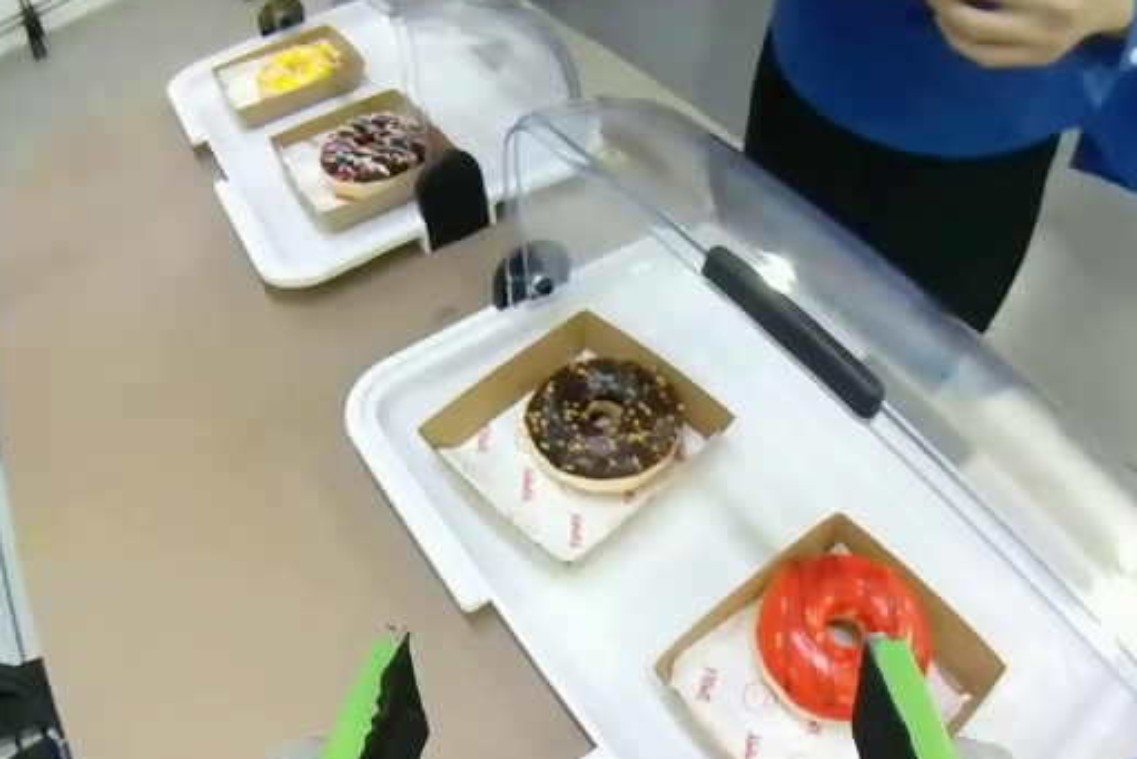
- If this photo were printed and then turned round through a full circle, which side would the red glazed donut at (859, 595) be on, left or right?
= right
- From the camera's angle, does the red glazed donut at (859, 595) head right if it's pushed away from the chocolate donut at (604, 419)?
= yes
